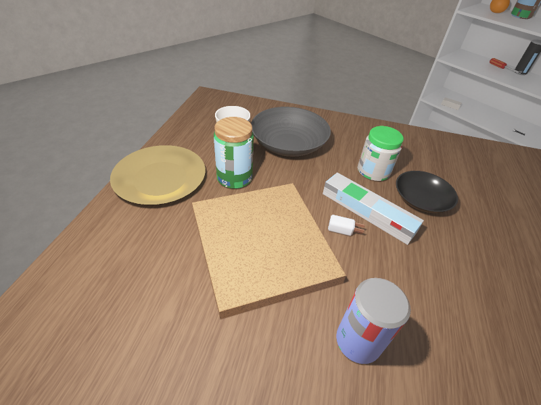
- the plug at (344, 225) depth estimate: 23.8 in
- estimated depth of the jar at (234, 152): 24.4 in
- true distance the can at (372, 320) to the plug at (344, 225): 9.7 in
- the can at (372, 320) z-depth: 14.9 in
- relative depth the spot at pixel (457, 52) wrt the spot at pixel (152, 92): -31.0 in
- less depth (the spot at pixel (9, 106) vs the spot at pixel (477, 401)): the spot at pixel (477, 401)
